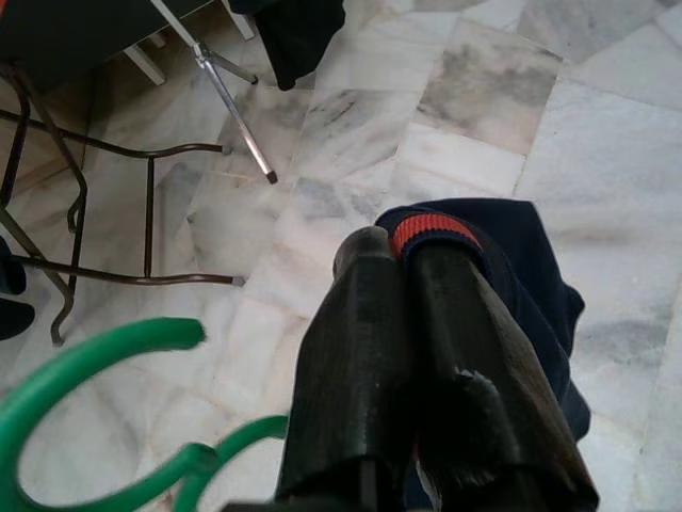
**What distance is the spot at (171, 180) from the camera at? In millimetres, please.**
1321 millimetres

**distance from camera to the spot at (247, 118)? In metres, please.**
1.311 metres

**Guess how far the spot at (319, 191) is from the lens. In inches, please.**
43.4 inches

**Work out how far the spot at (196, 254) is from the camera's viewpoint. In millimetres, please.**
1164 millimetres

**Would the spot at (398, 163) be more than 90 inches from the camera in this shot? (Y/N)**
N

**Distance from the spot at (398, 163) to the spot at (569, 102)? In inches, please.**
15.8 inches

